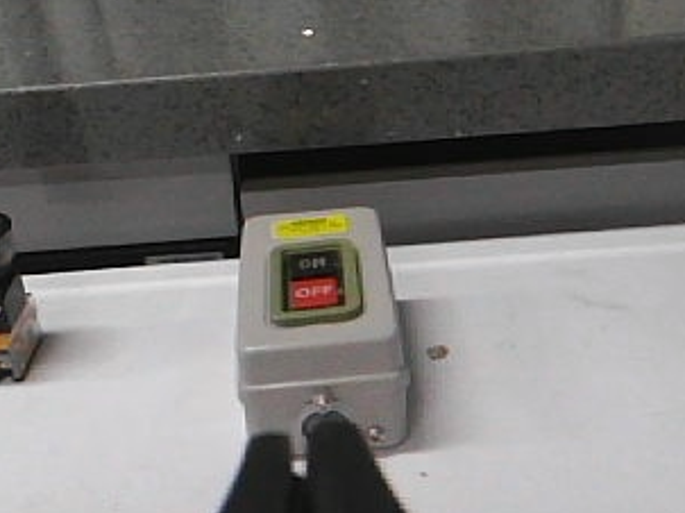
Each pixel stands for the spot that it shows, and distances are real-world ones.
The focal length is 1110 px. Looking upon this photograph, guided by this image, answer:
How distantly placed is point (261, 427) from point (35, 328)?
131 millimetres

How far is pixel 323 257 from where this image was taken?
0.425 metres

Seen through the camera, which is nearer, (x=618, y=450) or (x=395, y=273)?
(x=618, y=450)

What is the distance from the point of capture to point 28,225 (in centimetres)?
53.6

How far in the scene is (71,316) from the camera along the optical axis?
500 mm

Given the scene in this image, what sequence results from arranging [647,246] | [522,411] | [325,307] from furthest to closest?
[647,246]
[522,411]
[325,307]

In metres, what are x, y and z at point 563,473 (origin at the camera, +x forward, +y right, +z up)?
(0.389, 0.075, -0.074)

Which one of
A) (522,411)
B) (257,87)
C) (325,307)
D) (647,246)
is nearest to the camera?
(325,307)

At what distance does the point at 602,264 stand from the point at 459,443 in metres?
0.143

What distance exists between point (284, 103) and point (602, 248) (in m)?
0.162

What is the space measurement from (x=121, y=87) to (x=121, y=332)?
10.8 centimetres

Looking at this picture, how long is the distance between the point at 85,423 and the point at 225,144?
0.467 feet

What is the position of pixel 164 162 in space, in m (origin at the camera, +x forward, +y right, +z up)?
(0.521, -0.084, 0.044)

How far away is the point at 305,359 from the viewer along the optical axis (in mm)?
381

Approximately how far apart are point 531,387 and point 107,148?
215mm

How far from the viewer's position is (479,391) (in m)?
0.432

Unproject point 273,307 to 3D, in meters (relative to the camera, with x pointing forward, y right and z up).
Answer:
(0.398, -0.025, -0.018)

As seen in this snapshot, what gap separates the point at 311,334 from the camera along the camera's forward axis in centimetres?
38.4

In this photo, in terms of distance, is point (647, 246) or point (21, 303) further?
point (647, 246)

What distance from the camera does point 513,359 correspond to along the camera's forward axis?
1.477 ft

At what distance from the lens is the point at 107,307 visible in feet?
1.660

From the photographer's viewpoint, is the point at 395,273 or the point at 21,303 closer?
the point at 21,303

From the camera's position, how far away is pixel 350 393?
387mm
